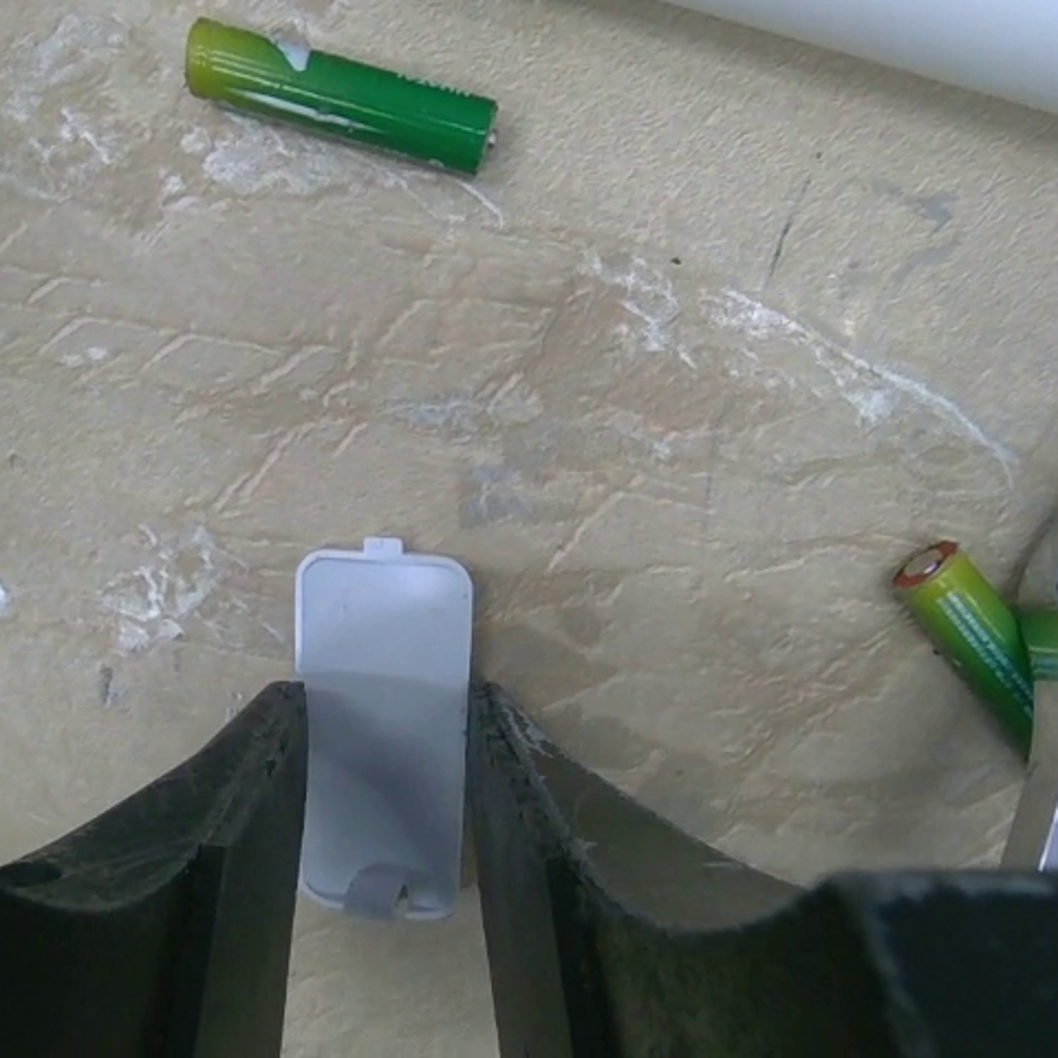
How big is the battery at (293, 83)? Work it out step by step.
True size: about 4.3 cm
Opposite edges: (186, 52), (490, 140)
Size in pixels = sqrt((490 - 186)^2 + (140 - 52)^2) = 316 px
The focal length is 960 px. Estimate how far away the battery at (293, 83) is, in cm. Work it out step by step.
Distance = focal length * true size / size in pixels = 960 * 4.3 / 316 = 13.1 cm
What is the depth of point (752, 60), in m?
0.130
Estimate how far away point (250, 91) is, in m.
0.129
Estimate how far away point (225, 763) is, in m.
0.104
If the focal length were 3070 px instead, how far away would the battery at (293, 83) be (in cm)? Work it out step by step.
Distance = focal length * true size / size in pixels = 3070 * 4.3 / 316 = 41.8 cm
